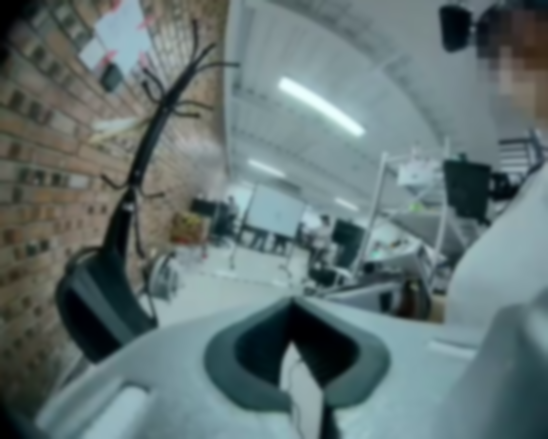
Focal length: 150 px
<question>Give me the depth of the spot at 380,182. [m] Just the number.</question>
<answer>1.1</answer>
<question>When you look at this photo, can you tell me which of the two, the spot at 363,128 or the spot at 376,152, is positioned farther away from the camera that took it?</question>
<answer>spot at 376,152</answer>
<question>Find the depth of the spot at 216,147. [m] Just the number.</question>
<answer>2.5</answer>
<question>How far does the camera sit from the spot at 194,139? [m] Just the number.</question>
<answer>1.5</answer>
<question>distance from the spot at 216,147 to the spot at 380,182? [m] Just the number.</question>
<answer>2.6</answer>
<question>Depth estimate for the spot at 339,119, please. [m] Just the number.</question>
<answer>1.5</answer>
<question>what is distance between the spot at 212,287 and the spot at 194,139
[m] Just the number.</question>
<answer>1.8</answer>
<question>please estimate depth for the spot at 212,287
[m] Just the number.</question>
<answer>1.9</answer>
